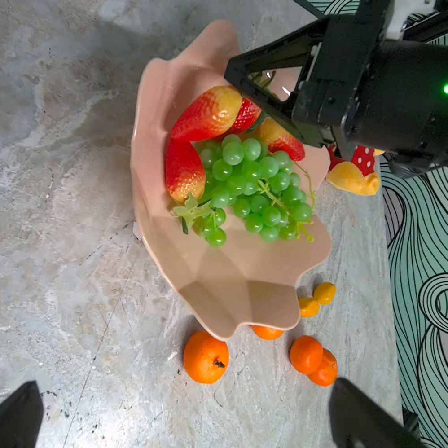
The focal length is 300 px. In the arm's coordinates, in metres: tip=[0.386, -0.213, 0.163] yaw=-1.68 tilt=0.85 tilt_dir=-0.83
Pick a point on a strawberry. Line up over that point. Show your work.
Strawberry: at (206, 114)
Spot straight below the gripper: (54, 323)
Gap right in the image ≈ 0.090 m
Gap up in the image ≈ 0.149 m
Image right, in the arm's axes = (cos(yaw), sin(yaw)) = (cos(-1.68), sin(-1.68)) = (-0.109, -0.994)
Image up, in the arm's axes = (-sin(yaw), cos(yaw)) = (0.994, -0.109)
Move = gap right × image right + gap up × image up = 0.090 × (-0.109, -0.994) + 0.149 × (0.994, -0.109) = (0.138, -0.106) m
Target = tip + move = (0.386, -0.213) + (0.138, -0.106) = (0.524, -0.319) m
Length of the move = √(0.138² + (-0.106)²) = 0.174 m
Lined up before moving (within 0.02 m)? 0.174 ≥ 0.02, so no
